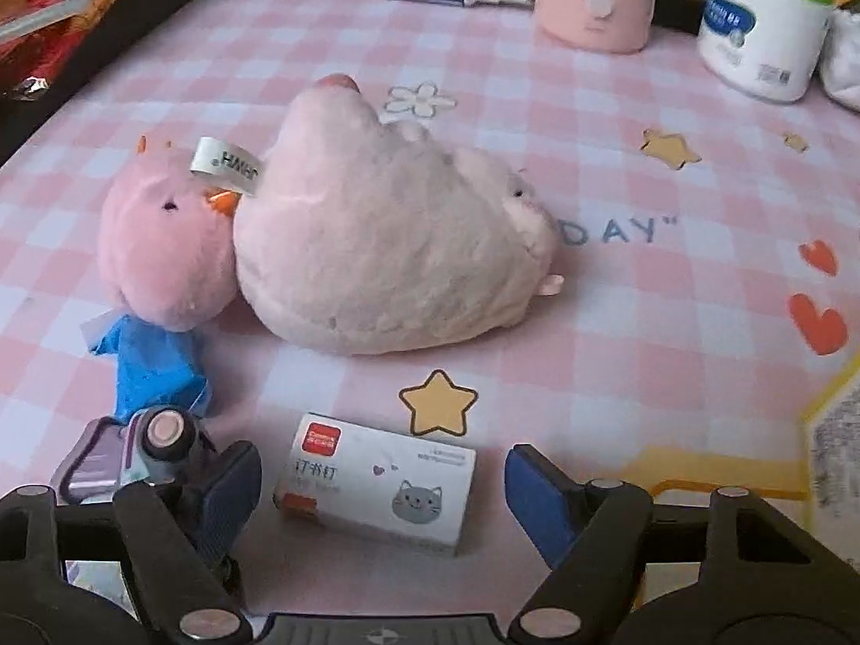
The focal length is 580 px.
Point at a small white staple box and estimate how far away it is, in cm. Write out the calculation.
Position in the image: (376, 484)
Opposite edges: (289, 461), (468, 504)
Span in the image = √((468 − 289)² + (504 − 461)²) = 184 px
Real span ≈ 5.4 cm
Depth = focal length × real span / span in the image = 580 × 5.4 / 184 = 17.0 cm
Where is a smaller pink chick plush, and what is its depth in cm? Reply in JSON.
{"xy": [166, 244], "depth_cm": 17.3}
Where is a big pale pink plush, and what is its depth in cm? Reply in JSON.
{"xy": [393, 244], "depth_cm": 15.8}
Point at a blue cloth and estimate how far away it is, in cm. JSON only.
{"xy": [156, 365], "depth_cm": 18.1}
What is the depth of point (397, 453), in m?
0.17
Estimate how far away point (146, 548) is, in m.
0.07
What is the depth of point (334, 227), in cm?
15.5
